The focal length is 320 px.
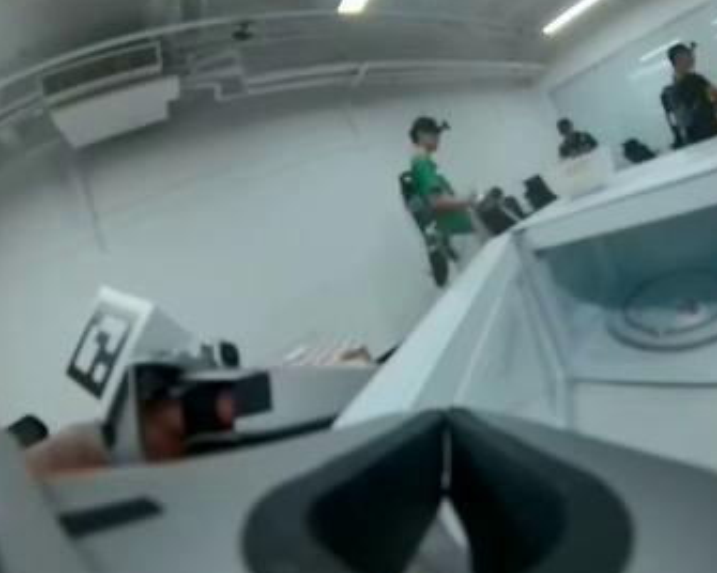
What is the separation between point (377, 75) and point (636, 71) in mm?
3927

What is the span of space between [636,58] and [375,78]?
396.4 cm

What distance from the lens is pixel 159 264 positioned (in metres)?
2.653

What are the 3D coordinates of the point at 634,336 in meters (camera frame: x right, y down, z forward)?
(0.373, 0.082, 0.340)

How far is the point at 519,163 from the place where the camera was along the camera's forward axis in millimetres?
4057

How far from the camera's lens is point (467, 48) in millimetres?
3659

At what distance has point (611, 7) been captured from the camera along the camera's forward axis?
2.747 m

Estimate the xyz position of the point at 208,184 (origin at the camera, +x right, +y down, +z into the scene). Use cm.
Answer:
(-137.7, -87.2, 282.2)

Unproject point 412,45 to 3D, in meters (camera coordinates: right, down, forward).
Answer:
(0.522, -3.002, 3.359)

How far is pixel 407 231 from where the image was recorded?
3.385 metres

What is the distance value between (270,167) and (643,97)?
5.228m

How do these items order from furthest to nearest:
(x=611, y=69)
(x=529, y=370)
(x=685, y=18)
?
(x=611, y=69) > (x=685, y=18) > (x=529, y=370)

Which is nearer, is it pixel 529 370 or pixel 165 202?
pixel 529 370

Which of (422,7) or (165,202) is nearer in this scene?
(165,202)

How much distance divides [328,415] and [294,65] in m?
3.607

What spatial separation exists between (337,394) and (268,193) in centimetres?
308.8

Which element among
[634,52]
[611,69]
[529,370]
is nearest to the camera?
[529,370]

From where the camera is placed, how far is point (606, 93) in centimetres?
352.5

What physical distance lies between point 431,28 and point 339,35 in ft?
4.792

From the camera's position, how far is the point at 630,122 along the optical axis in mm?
3386

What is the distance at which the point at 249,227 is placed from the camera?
2.908m

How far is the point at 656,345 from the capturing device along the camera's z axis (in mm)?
299

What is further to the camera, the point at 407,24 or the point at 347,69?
the point at 407,24
